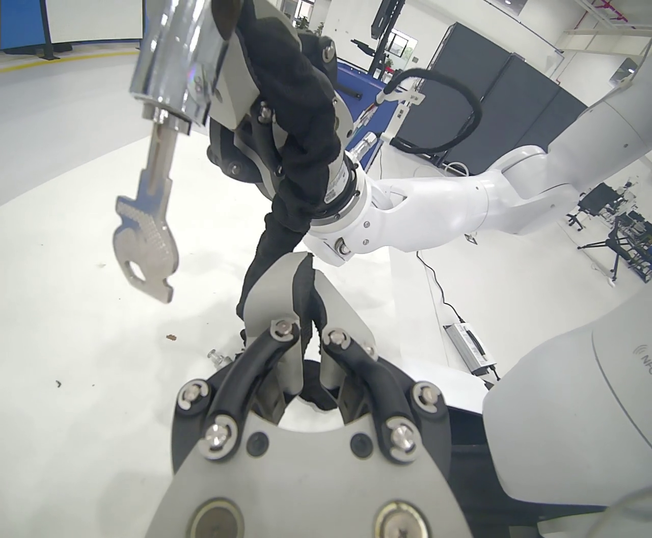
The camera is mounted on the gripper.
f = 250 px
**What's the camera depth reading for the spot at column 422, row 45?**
about 164.4 in

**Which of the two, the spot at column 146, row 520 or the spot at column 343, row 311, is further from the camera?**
the spot at column 146, row 520

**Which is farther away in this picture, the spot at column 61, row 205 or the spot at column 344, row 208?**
the spot at column 61, row 205

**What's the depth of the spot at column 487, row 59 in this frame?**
about 110.9 in

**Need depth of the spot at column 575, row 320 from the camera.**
about 78.9 in

